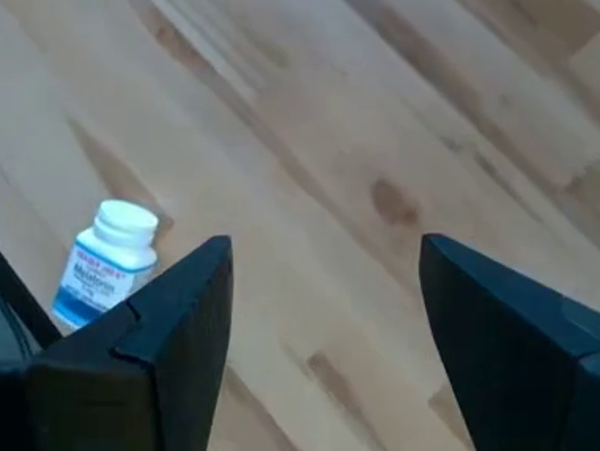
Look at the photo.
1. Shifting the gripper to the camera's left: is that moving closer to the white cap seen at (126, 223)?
yes
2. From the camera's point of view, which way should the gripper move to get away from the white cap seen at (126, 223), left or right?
right
